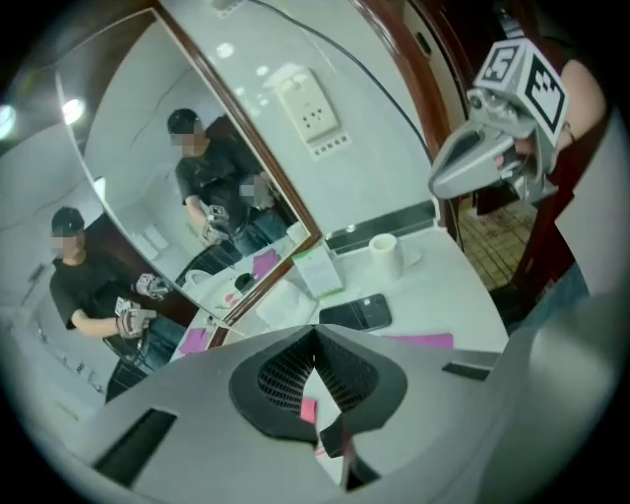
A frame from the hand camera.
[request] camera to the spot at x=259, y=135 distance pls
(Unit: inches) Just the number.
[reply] 11.8
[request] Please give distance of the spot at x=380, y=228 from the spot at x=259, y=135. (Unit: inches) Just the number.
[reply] 16.3
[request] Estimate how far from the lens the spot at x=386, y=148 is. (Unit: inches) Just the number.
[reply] 11.2
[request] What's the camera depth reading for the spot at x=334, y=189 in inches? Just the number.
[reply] 14.6
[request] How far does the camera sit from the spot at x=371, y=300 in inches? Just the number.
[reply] 12.6
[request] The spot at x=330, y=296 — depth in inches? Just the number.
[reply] 15.8
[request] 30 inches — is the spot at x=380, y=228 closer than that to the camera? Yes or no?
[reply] Yes.
